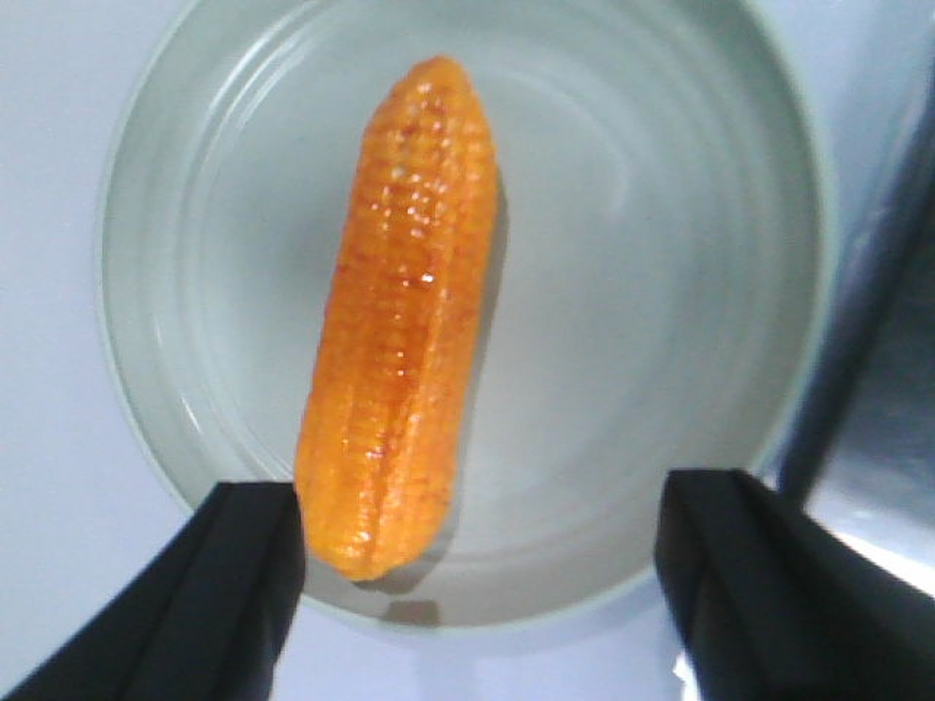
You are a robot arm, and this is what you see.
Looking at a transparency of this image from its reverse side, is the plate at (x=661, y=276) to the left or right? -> left
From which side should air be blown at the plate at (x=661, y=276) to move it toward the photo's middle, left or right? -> right
